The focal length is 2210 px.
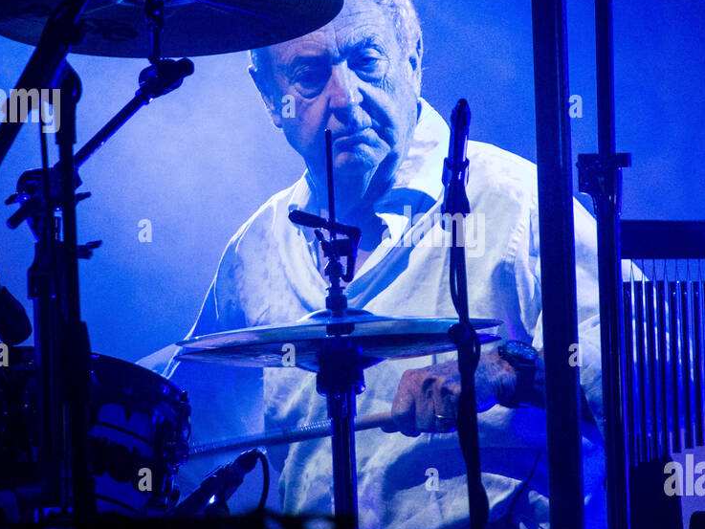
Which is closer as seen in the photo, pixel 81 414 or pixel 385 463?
pixel 81 414

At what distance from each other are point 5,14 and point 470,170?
198 cm

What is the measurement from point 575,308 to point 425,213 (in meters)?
1.42

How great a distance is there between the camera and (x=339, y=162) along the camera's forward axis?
6.62 m

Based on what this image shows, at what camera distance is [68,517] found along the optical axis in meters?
4.03

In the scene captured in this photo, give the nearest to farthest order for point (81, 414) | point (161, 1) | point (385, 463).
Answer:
point (81, 414), point (161, 1), point (385, 463)

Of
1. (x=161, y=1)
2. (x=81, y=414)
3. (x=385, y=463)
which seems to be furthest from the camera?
(x=385, y=463)

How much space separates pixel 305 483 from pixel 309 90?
1189 millimetres

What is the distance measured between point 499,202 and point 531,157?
0.19 metres

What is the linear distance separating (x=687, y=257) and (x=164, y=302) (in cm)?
197

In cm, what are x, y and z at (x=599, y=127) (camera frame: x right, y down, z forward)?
(54, -30, 486)

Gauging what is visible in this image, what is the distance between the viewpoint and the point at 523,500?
6.34 metres

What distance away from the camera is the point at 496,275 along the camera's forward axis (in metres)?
6.55

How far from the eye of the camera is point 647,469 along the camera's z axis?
18.6 feet

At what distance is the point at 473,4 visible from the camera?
22.5 feet

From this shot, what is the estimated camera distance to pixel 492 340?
17.7 feet

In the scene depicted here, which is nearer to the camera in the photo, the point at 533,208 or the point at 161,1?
the point at 161,1

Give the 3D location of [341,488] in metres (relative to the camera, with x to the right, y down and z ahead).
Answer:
(-0.03, 0.53, 5.28)

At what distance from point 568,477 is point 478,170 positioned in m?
1.81

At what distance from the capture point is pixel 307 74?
674 cm

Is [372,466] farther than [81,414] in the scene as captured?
Yes

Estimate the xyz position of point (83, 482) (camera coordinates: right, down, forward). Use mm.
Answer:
(-477, 387, 3948)

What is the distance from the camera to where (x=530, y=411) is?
642cm
